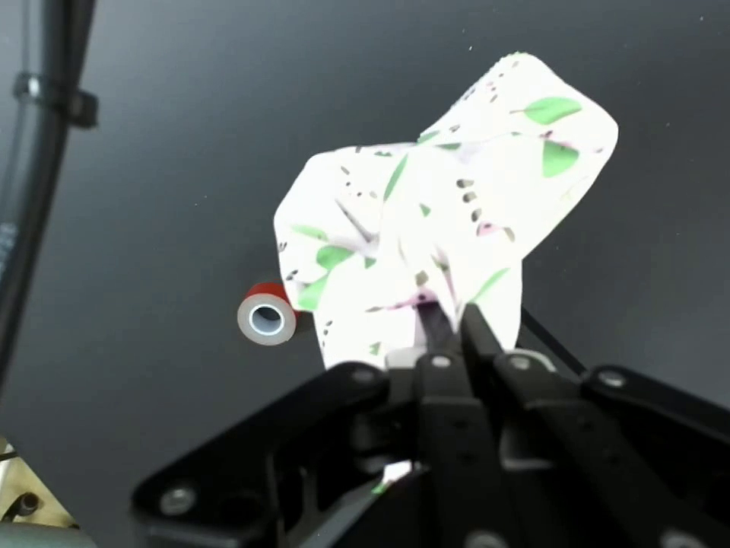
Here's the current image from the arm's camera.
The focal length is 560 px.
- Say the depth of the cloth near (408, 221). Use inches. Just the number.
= 7.0
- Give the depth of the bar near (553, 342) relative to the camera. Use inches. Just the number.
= 20.2
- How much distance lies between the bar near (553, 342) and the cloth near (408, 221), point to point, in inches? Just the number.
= 14.9
